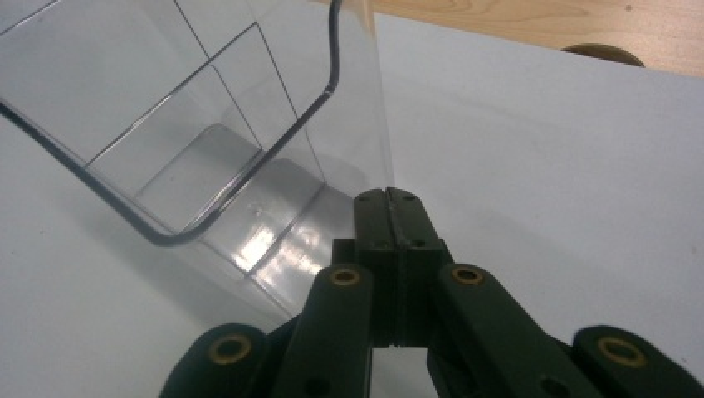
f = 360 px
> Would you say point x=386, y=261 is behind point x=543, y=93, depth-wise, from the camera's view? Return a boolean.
False
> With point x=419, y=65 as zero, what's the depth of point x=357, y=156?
-2.6 cm.
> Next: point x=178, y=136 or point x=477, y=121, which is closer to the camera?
Point x=477, y=121.
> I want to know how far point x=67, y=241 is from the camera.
17.7 cm.
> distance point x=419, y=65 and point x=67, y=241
20.2 cm.
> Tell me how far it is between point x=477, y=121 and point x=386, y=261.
11.7 cm.
